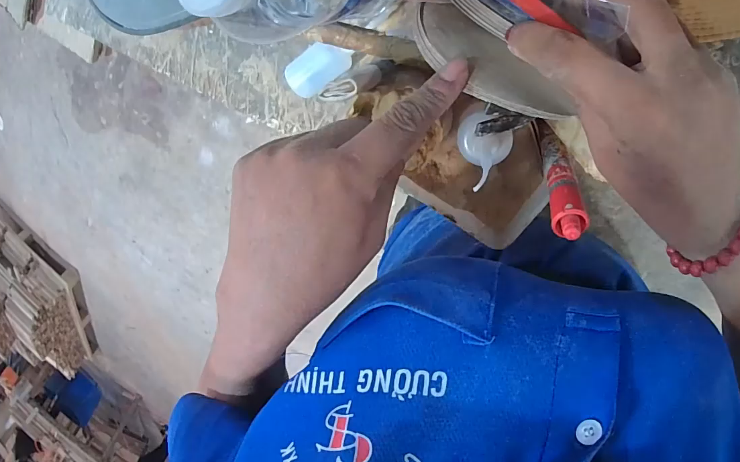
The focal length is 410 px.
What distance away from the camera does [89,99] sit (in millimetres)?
1438

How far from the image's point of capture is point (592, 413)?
149mm

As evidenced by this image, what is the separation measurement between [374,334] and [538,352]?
76 millimetres

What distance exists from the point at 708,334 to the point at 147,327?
2.764 metres

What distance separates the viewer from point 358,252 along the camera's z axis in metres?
0.191

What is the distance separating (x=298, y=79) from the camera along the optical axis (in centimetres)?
30.9

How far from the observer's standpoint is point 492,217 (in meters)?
0.301

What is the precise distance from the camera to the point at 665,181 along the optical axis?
127 mm

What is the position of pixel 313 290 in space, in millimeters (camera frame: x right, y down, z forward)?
(-27, 28, 190)

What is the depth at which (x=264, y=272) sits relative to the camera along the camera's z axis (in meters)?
0.187

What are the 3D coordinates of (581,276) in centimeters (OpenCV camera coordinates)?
(15.8, 3.7, 28.1)

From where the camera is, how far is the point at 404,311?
190mm

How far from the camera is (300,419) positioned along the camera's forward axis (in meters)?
0.181

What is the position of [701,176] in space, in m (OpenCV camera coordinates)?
(0.125, -0.020, 0.120)

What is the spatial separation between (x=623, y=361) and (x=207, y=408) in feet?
0.841
